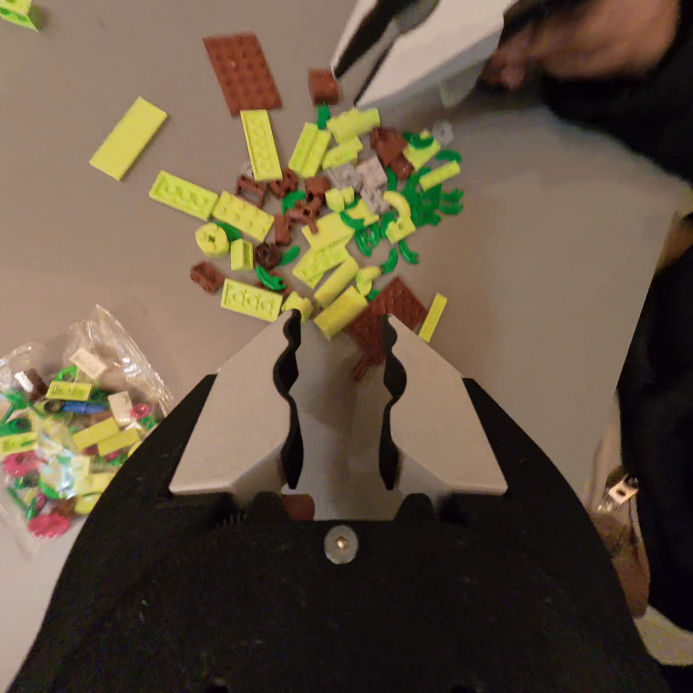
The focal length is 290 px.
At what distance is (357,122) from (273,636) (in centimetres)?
23.3

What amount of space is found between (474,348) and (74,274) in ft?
0.778

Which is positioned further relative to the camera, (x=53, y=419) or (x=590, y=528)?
(x=53, y=419)

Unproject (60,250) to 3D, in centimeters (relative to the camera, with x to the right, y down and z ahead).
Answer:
(-15.0, -5.0, 15.2)

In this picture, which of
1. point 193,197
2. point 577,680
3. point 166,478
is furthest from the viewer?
point 193,197

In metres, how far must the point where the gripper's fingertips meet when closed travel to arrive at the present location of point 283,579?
0.119

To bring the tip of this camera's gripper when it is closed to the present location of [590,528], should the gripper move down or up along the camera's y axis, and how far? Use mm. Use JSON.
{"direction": "down", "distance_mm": 50}

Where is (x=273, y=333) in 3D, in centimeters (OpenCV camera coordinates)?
(-2.9, -0.5, 11.6)

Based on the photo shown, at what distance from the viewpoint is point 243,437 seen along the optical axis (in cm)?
7.4

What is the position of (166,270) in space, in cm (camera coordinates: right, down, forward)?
(-10.0, -4.2, 16.2)

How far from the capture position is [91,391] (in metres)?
0.145

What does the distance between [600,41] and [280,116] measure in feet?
0.600

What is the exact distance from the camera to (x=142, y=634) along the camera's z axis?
4.1 centimetres

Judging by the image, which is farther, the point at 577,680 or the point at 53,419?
the point at 53,419

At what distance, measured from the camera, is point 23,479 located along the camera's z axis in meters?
0.131

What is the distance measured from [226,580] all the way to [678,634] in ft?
1.467

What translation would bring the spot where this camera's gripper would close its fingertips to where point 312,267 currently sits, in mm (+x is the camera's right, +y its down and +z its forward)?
(-20, -33, 20)

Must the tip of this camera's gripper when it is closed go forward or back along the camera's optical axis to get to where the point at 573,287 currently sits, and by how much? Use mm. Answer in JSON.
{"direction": "forward", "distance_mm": 65}

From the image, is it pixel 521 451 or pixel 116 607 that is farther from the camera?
pixel 521 451

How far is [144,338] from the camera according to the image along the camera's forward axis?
157mm

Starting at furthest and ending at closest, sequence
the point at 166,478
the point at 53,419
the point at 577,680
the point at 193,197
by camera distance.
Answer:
the point at 193,197, the point at 53,419, the point at 166,478, the point at 577,680

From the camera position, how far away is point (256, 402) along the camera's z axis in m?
0.084

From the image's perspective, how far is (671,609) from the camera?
0.821 ft

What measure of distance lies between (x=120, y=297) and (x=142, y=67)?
5.32 inches

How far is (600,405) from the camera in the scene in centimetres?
21.4

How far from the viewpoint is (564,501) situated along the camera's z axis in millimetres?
61

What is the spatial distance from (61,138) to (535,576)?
26.1 cm
